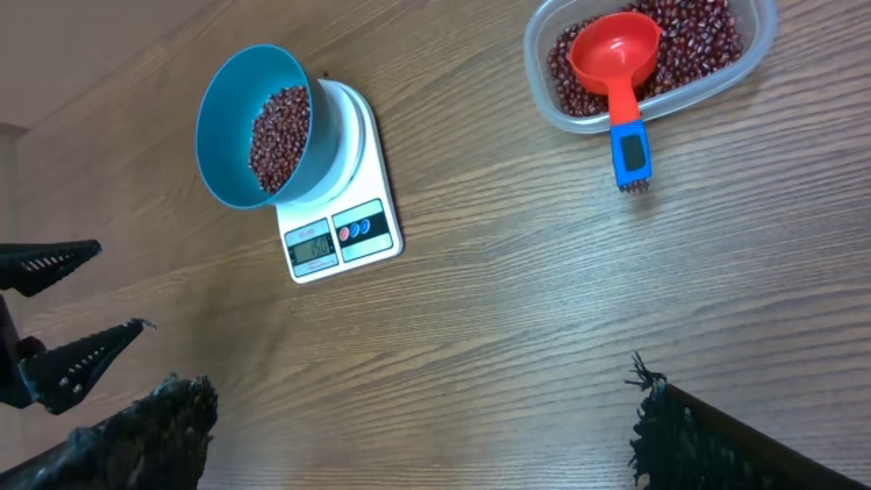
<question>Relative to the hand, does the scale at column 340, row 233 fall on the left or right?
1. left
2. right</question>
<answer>1</answer>
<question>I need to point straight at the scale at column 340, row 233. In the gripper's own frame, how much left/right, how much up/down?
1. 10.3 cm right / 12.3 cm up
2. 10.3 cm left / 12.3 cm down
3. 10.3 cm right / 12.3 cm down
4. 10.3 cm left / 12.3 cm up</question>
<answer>2</answer>
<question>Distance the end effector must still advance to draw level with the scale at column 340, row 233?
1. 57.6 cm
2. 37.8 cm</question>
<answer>2</answer>
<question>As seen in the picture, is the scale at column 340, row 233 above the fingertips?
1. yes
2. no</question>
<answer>1</answer>
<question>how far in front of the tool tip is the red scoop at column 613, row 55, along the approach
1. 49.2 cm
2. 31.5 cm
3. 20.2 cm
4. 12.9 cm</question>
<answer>2</answer>
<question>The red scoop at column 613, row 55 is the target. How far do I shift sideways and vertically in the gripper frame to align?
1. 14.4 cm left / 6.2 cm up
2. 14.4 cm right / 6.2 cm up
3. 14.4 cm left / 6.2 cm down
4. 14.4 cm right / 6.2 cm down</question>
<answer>2</answer>
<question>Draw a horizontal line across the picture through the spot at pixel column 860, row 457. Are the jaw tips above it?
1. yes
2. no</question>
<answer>1</answer>
